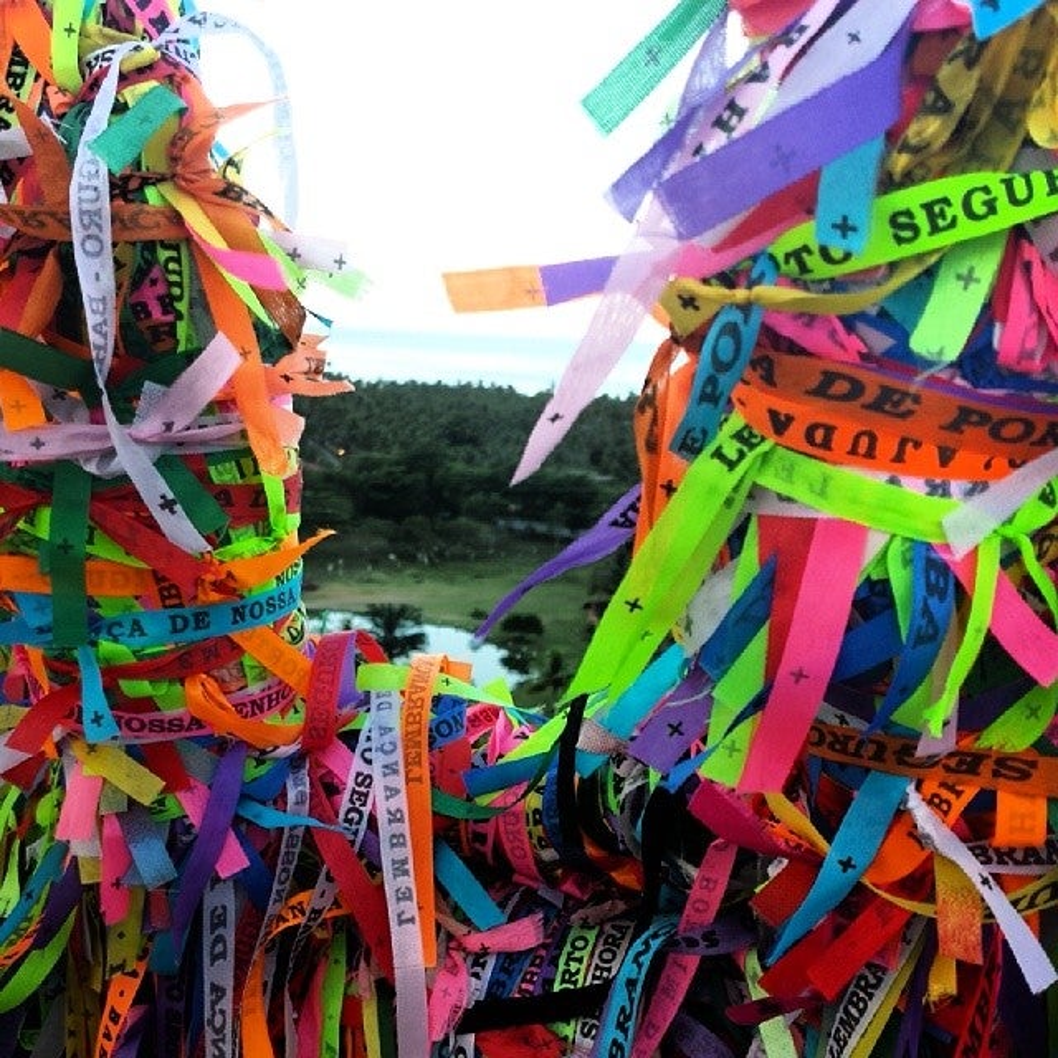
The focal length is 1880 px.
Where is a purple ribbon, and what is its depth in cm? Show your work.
Pixel: (787, 144)
Edges: (671, 217), (900, 75)
Apparent size = sqrt((900 - 671)**2 + (217 - 75)**2) = 269 px
Physical size ~ 7.5 cm
Depth = focal length * physical size / apparent size = 1880 * 7.5 / 269 = 52.4 cm
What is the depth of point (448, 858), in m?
0.66
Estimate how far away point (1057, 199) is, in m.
0.52
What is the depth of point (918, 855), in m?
0.56
